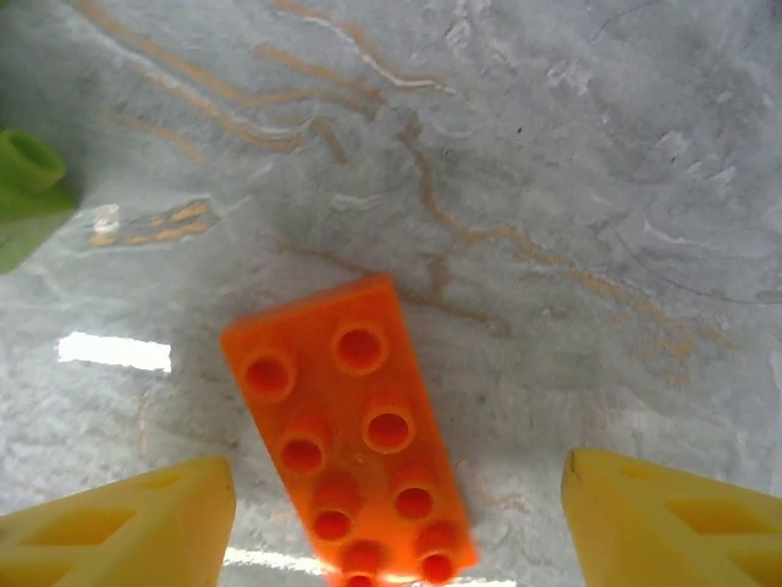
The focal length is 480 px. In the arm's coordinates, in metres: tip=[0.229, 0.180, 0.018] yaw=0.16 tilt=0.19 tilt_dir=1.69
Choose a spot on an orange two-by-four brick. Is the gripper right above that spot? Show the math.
Orange two-by-four brick: at (324, 366)
Where the gripper would land: (398, 474)
Offset right in the picture ≈ -0.012 m
Offset up in the picture ≈ 0.025 m
Picture right, in the arm's axes = (cos(yaw), sin(yaw)) = (cos(0.16), sin(0.16)) = (0.987, 0.159)
Picture up, in the arm's axes = (-sin(yaw), cos(yaw)) = (-0.159, 0.987)
Move = offset right × picture right + offset up × picture up = -0.012 × (0.987, 0.159) + 0.025 × (-0.159, 0.987) = (-0.016, 0.023) m
Goal = tip + move = (0.229, 0.180) + (-0.016, 0.023) = (0.213, 0.203) m
Length of the move = √((-0.016)² + 0.023²) = 0.028 m
Lined up (within 0.02 m)? 0.028 ≥ 0.02, so no
